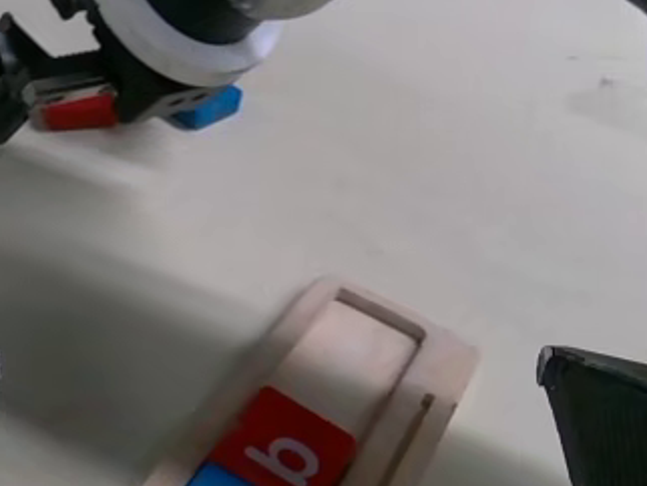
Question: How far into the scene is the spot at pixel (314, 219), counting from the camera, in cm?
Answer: It's 33.0 cm away.

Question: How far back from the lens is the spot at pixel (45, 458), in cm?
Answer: About 20.8 cm from the camera.

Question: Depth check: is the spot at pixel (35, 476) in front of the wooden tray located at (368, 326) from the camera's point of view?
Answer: Yes

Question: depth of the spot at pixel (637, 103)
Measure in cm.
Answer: The depth is 50.4 cm.

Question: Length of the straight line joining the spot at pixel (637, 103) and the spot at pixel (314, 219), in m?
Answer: Best guess: 0.264 m.

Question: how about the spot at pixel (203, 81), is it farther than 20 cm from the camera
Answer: Yes

